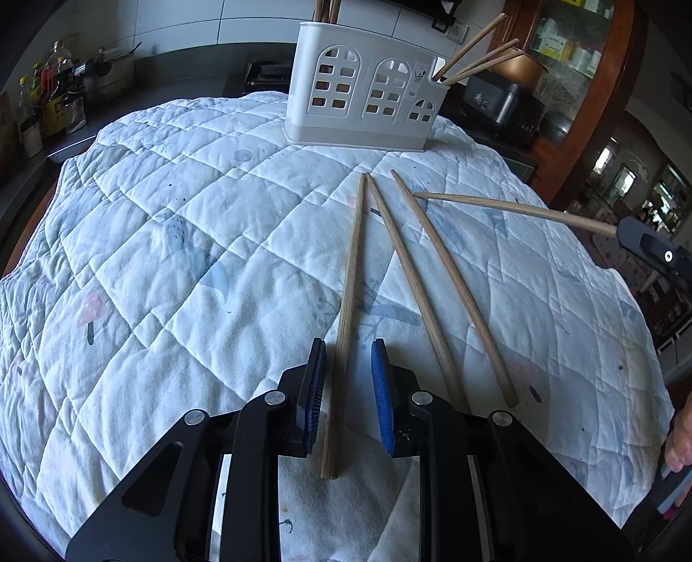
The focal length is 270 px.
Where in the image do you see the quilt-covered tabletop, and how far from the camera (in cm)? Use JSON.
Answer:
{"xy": [173, 225], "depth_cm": 15.5}

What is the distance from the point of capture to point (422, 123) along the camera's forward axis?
0.295 metres

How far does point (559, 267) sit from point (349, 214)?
0.256 meters

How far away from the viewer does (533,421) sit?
120 mm

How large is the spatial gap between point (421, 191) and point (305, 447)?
0.247m

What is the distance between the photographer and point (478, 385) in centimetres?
13.1

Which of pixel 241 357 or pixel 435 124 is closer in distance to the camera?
pixel 241 357

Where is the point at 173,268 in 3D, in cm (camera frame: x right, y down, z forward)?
(-10.5, -0.7, 13.5)

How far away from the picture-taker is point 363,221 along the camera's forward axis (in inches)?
7.75

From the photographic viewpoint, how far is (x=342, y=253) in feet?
0.562

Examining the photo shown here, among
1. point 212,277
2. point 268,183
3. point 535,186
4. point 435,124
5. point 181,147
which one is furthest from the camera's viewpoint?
point 535,186

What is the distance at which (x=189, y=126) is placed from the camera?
262 mm

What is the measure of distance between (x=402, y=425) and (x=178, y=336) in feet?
0.363

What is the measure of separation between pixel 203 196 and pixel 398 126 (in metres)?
0.239

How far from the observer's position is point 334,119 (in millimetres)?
254

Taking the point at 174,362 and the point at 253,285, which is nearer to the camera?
the point at 174,362

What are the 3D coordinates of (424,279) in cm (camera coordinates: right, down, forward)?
(5.0, 0.0, 17.2)

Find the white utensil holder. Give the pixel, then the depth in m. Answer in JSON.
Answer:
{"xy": [363, 100], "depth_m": 0.242}

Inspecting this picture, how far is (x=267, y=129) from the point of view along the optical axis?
278mm
